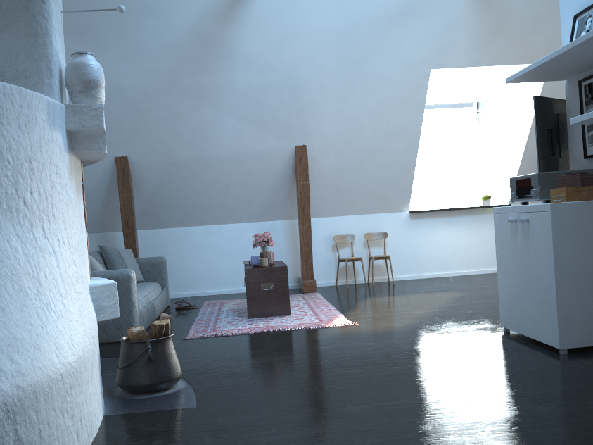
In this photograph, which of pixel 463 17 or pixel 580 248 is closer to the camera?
pixel 580 248

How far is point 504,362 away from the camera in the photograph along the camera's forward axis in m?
3.70

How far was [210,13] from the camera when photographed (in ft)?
21.7

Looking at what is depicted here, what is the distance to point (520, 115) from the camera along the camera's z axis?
8.31 m

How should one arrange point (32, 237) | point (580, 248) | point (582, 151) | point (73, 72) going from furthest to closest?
point (582, 151), point (580, 248), point (73, 72), point (32, 237)

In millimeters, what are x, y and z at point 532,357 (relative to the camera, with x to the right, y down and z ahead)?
(1430, 816, 3773)

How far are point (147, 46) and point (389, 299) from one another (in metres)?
3.80

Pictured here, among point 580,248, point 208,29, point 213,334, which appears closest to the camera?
point 580,248

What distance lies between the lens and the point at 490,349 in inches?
160

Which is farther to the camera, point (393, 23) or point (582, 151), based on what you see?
point (393, 23)

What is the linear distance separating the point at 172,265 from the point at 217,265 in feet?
2.00

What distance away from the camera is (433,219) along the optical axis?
345 inches

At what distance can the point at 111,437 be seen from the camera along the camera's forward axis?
2.82m

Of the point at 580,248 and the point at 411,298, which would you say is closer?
the point at 580,248

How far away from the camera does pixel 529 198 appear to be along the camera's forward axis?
4.32 metres

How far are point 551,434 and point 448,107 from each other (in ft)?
42.6

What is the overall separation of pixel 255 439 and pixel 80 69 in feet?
6.65

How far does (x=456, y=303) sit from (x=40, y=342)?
462 centimetres

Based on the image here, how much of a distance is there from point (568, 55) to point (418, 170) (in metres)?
21.3

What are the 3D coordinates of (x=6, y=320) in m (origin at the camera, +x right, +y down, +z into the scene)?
(-1.07, 0.36, 2.30)

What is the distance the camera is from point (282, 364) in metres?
4.04

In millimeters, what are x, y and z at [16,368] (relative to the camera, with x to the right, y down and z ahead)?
(-987, 515, 2186)

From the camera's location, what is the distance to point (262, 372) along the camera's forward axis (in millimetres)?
3851
